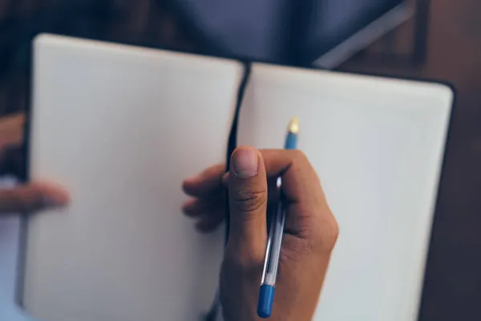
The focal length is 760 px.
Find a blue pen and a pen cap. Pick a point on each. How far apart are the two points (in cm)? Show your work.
Blue pen: pixel (275, 241), depth ~ 47.0 cm
Pen cap: pixel (265, 301), depth ~ 44.8 cm
Gap across the image ~ 3.4 cm
Depth gap = 47.0 - 44.8 = 2.2 cm
Total distance = sqrt(gap across the image**2 + depth gap**2) = sqrt(3.4**2 + 2.2**2) = 4.0 cm
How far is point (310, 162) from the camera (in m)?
0.50
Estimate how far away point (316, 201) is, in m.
0.48
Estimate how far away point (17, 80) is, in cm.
55.4
